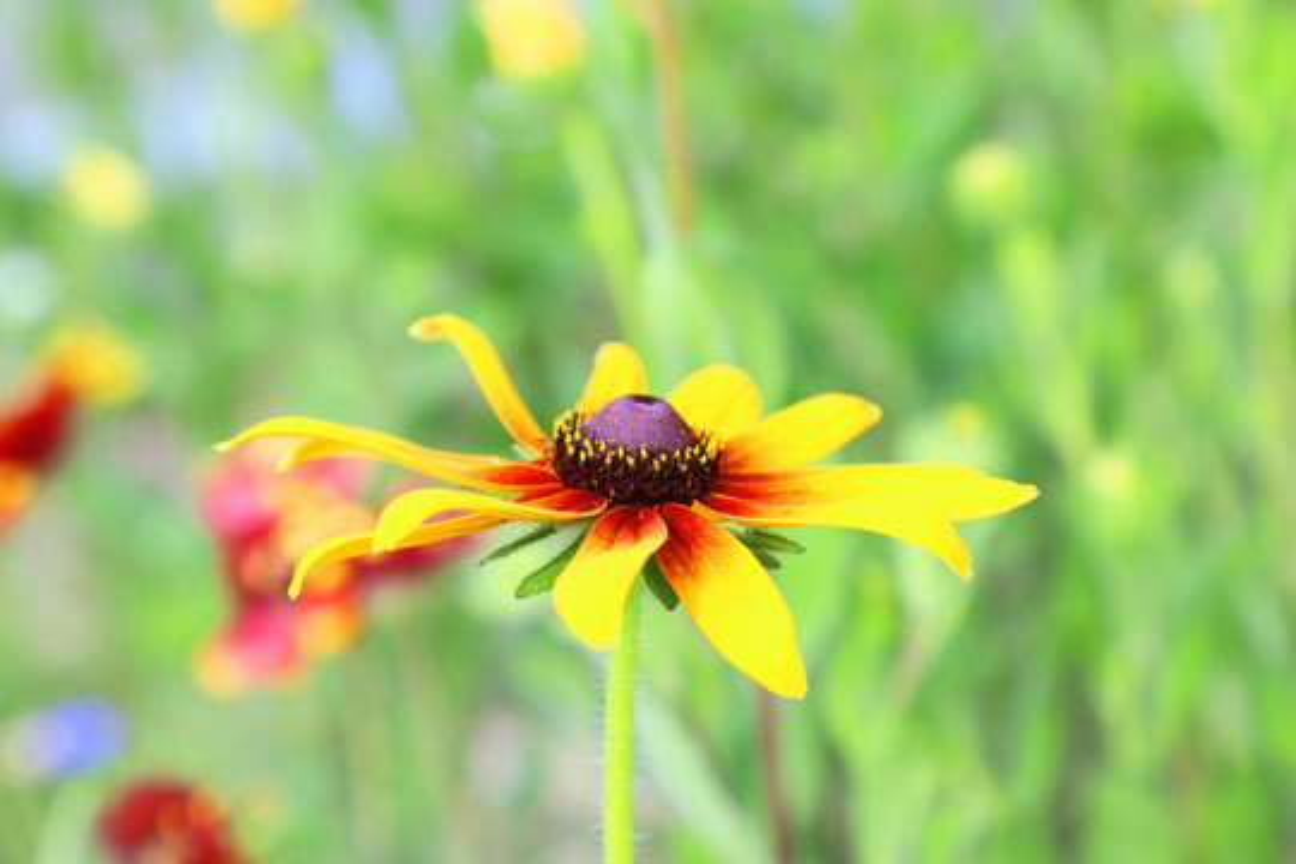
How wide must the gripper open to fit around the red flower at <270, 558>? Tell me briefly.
Around 42 millimetres, I'd say.

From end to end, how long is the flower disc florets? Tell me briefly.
About 16 millimetres.

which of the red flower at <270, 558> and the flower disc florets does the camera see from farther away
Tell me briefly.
The red flower is more distant.

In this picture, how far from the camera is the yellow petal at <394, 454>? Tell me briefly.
About 203 millimetres.

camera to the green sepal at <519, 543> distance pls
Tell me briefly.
I'd estimate 208 millimetres.

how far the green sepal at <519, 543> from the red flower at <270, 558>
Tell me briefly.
Roughly 177 millimetres.

